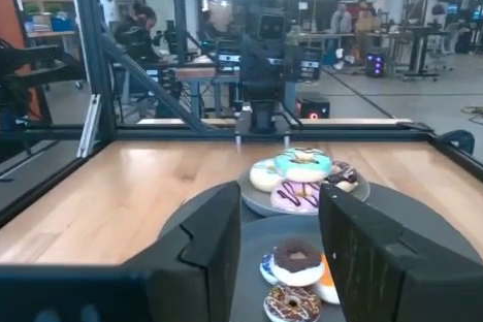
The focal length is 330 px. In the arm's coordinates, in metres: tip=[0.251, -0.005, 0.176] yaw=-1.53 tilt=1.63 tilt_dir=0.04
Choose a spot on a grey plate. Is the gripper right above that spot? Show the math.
Grey plate: at (256, 198)
Going straight down, the gripper lands: below the image
Error right in the image ≈ 0.005 m
Error up in the image ≈ 0.343 m
Image right, in the arm's axes = (cos(yaw), sin(yaw)) = (cos(-1.53), sin(-1.53)) = (0.041, -0.999)
Image up, in the arm's axes = (-sin(yaw), cos(yaw)) = (0.999, 0.041)
Move = error right · image right + error up · image up = 0.005 · (0.041, -0.999) + 0.343 · (0.999, 0.041) = (0.343, 0.009) m
Goal = tip + move = (0.251, -0.005) + (0.343, 0.009) = (0.594, 0.004) m
Length of the move = √(0.343² + 0.009²) = 0.343 m
Lined up (within 0.02 m)? 0.343 ≥ 0.02, so no
